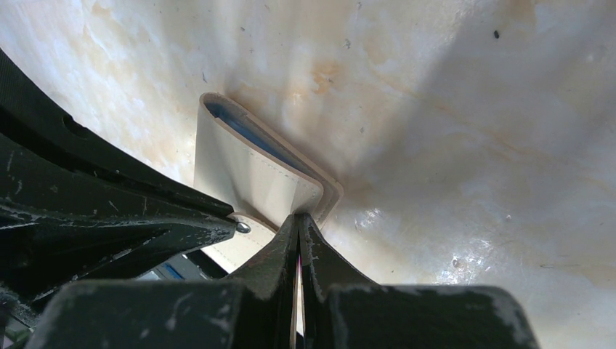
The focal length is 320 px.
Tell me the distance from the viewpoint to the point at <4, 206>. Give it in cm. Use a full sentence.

The point at <4, 206> sits 7.0 cm from the camera.

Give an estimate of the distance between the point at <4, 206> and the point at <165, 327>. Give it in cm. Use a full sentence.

The segment joining the point at <4, 206> and the point at <165, 327> has a length of 6.8 cm.

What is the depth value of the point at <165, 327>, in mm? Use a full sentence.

The distance between the lens and the point at <165, 327> is 30 mm.

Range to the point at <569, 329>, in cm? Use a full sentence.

The point at <569, 329> sits 10.8 cm from the camera.

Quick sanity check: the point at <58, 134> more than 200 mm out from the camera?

no

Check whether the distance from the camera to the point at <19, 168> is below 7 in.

yes

